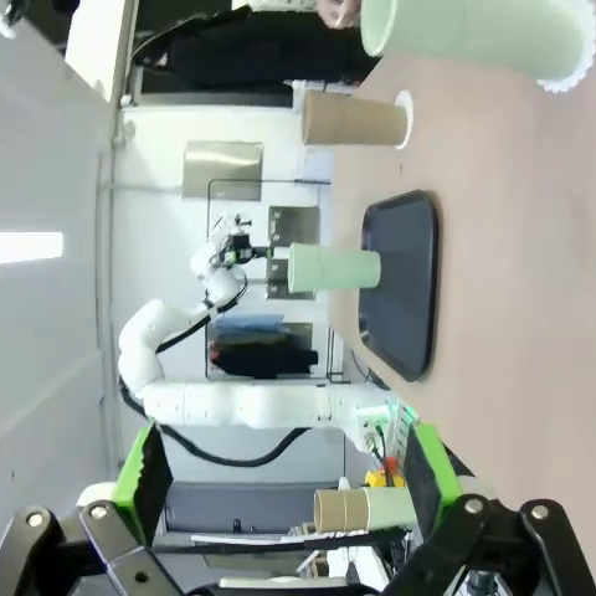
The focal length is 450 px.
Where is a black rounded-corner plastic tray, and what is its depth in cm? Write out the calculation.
Pixel: (396, 309)
Endpoints: (394, 369), (403, 195)
Apparent span = sqrt((403 - 394)^2 + (369 - 195)^2) = 174 px
Actual span ≈ 26.3 cm
Distance = focal length * actual span / apparent span = 450 * 26.3 / 174 = 68.0 cm
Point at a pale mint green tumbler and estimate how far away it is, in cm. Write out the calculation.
Pixel: (317, 267)
Endpoints: (334, 248), (334, 289)
Apparent span = 289 - 248 = 41 px
Actual span ≈ 7.1 cm
Distance = focal length * actual span / apparent span = 450 * 7.1 / 41 = 77.9 cm
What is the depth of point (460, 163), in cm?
47.7
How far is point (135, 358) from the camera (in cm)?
108.4
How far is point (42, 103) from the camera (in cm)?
253.1
